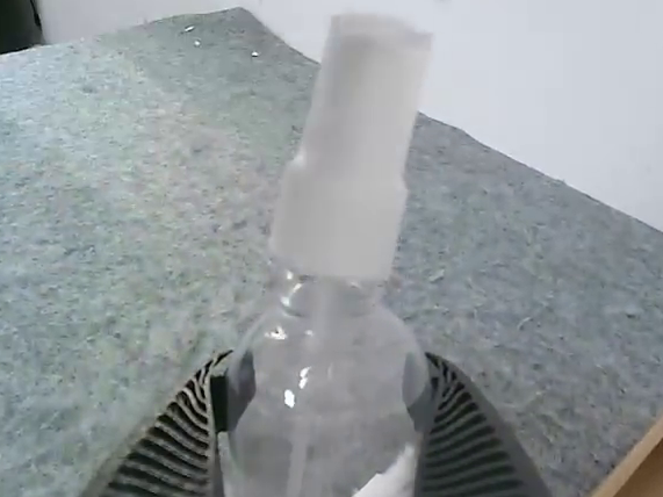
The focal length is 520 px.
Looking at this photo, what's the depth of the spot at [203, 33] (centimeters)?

61.9 cm

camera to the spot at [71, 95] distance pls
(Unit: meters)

0.486 m

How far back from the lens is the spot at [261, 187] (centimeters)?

40.0 cm

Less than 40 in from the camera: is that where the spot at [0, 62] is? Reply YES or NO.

YES

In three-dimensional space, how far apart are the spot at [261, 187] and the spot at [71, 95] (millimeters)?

221 mm

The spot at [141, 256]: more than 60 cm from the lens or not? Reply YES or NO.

NO

